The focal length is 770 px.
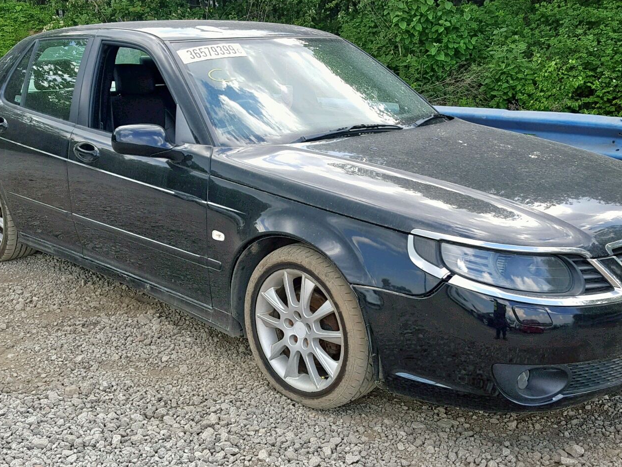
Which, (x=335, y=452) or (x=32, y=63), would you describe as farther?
(x=32, y=63)

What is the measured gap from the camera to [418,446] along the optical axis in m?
3.02

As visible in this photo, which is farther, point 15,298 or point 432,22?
point 432,22

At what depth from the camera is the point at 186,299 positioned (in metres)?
3.73

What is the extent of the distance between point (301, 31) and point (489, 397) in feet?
8.41

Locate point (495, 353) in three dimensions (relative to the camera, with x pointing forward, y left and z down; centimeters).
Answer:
(269, -65, 42)

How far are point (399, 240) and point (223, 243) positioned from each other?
0.93 metres

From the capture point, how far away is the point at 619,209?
9.74ft

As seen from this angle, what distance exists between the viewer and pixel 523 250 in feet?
8.77

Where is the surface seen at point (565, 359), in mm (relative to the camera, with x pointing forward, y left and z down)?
(2687, -894, 444)

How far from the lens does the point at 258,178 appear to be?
3247 millimetres

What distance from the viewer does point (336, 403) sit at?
3.17 meters

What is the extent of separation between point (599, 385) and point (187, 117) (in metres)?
2.13

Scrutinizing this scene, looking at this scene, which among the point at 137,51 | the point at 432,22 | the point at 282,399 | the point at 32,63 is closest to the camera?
the point at 282,399

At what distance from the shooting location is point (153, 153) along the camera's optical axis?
360 cm

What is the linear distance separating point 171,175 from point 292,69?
0.89 metres

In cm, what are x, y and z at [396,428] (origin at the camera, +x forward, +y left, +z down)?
(315, -35, 80)

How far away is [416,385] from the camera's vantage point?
2.89 m

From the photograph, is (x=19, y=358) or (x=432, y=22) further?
(x=432, y=22)

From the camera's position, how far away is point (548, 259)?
270 cm

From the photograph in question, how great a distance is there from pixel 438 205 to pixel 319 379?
3.00 feet

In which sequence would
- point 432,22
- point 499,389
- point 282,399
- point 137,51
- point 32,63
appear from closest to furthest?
point 499,389 < point 282,399 < point 137,51 < point 32,63 < point 432,22

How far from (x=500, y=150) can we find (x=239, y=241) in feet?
4.18
